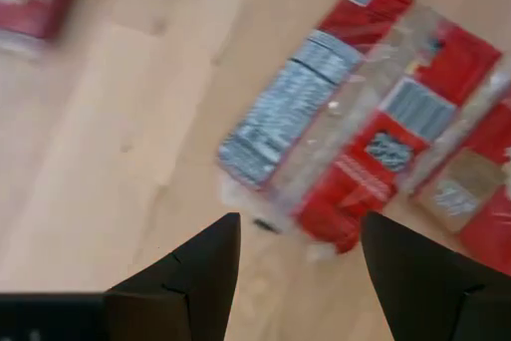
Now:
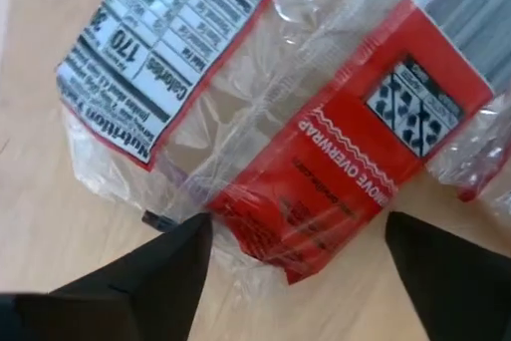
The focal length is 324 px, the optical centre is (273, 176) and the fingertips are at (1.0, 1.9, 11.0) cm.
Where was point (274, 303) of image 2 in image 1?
[329, 265]
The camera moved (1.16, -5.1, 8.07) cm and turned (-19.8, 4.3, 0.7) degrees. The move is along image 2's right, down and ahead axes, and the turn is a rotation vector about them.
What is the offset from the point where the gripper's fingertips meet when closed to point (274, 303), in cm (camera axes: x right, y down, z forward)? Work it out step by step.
In image 1: (329, 265)
Lens distortion: small
With the camera's turn undone = (329, 265) rotated by (19.8, -4.3, -0.7) degrees = (303, 150)
Shift in y = 150 − 303 = -153 px
Pixels from centre = 150 − 176 = -26 px
Depth = (focal length × move down − pixels from centre × move ahead) / shift = (324 × (-5.1) − (-26) × 8.07) / (-153) = (-1652.4 − (-209.82)) / (-153) = -1442.58 / (-153) = 9.4 cm
Right of the camera = (x − centre x) × depth / focal length = (274 − 273) × 9.4 / 324 = 0.0 cm
Down from the camera = (y − centre y) × depth / focal length = (303 − 176) × 9.4 / 324 = 3.7 cm
Offset = (right, down, depth) − fingertips = (0.0, 3.7, 9.4) − (1.0, 1.9, 11.0) = (-1.0, 1.8, -1.6) cm
Would closing now pinch that exact spot? maybe
